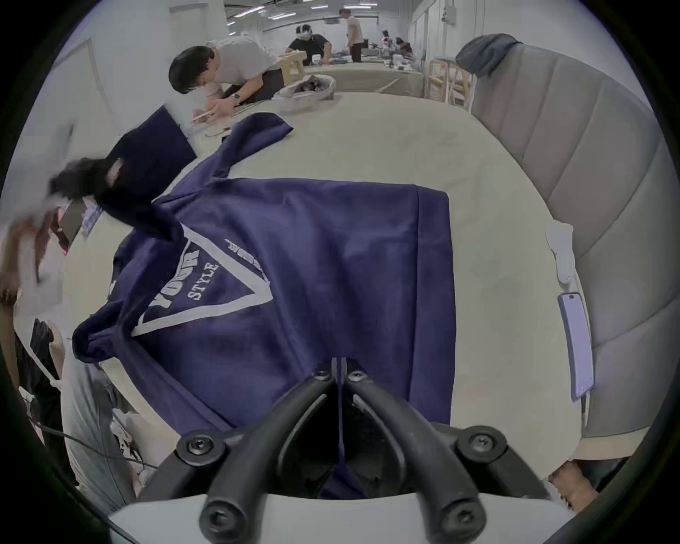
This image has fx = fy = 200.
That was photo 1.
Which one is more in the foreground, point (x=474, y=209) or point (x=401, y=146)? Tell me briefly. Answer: Closer: point (x=474, y=209)
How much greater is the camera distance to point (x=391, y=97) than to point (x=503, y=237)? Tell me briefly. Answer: Close to 35.8 cm.
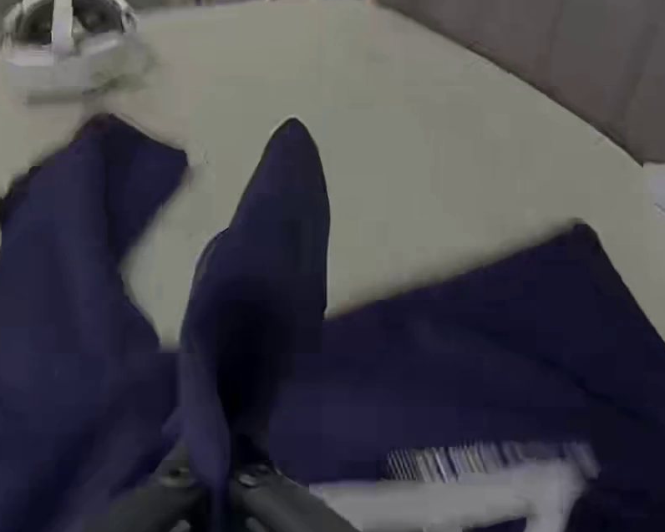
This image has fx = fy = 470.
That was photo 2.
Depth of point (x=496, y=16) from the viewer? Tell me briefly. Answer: I'd say 72.8 cm.
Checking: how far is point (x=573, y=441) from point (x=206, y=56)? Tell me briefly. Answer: 64.1 cm or so.
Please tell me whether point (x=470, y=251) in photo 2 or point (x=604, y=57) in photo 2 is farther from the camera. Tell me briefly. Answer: Point (x=604, y=57) in photo 2 is the more distant one.
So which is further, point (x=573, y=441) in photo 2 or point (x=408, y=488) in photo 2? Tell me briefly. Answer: Point (x=573, y=441) in photo 2 is farther.
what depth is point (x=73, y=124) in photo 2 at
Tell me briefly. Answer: The depth is 46.2 cm.
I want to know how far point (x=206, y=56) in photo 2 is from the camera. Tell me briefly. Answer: 63.1 cm from the camera.
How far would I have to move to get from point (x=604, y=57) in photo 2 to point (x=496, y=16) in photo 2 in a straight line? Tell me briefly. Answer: About 21.3 cm.
